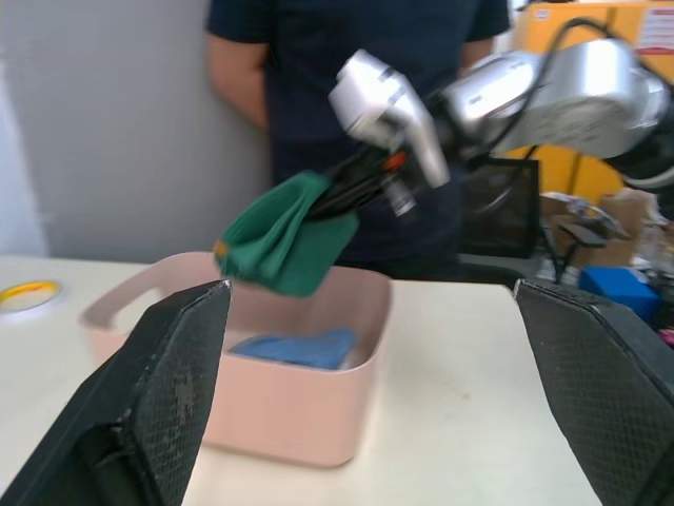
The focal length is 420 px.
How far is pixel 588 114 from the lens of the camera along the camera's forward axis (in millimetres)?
272

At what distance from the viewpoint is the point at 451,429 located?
14.43 inches

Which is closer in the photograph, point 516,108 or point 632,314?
point 632,314

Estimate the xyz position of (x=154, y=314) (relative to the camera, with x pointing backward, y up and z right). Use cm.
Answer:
(-7.5, -1.1, -3.3)

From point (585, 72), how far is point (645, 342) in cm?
25.7

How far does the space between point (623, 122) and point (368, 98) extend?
6.85 inches

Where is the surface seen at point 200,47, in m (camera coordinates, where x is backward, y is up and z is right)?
(-0.656, 0.324, -0.218)

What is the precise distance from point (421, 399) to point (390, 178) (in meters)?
0.223

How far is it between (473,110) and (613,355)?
250 millimetres

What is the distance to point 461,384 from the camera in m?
0.420

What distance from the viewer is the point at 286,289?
0.335m

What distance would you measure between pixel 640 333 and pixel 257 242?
270 millimetres

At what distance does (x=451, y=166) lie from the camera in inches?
12.51

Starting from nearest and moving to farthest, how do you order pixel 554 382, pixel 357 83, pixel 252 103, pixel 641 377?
pixel 641 377, pixel 554 382, pixel 357 83, pixel 252 103

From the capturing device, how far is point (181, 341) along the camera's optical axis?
71mm

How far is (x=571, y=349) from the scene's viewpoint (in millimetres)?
79

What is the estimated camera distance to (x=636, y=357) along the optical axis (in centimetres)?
6.4

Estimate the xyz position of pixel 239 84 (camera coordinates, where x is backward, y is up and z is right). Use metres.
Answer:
(-0.634, 0.256, -0.150)

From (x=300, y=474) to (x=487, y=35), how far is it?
642 millimetres

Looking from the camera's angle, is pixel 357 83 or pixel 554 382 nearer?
pixel 554 382

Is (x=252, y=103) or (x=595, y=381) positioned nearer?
(x=595, y=381)

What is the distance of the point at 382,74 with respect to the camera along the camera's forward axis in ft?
0.892

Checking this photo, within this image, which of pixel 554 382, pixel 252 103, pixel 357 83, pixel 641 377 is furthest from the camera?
pixel 252 103
